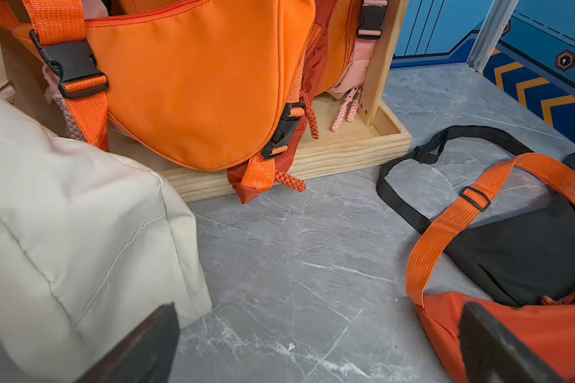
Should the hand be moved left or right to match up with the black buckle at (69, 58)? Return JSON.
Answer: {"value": "left"}
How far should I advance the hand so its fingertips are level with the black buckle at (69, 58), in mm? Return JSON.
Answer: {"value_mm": 228}
